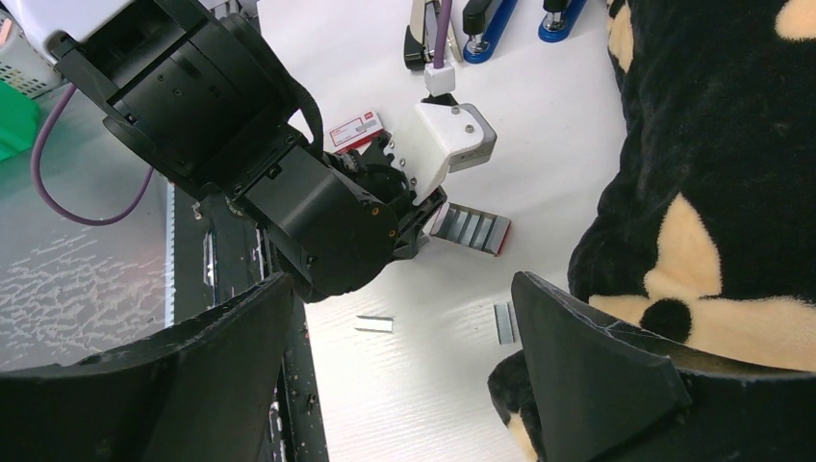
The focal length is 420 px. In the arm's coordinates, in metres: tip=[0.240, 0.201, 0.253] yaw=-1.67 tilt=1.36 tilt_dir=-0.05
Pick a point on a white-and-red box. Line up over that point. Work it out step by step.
White-and-red box: pixel (355, 132)
Spot straight below the gripper: (472, 374)
Offset right in the picture ~ -0.120 m
Offset up in the picture ~ 0.283 m
Picture right, in the arm's axes = (cos(yaw), sin(yaw)) = (cos(-1.67), sin(-1.67)) = (-0.099, -0.995)
Picture up, in the arm's axes = (-sin(yaw), cos(yaw)) = (0.995, -0.099)
Move = offset right * picture right + offset up * picture up = -0.120 * (-0.099, -0.995) + 0.283 * (0.995, -0.099) = (0.293, 0.091) m
Goal = tip + move = (0.240, 0.201) + (0.293, 0.091) = (0.533, 0.292) m
Length of the move = sqrt(0.293**2 + 0.091**2) = 0.307 m
Lined up already (within 0.02 m)? 0.307 >= 0.02, so no
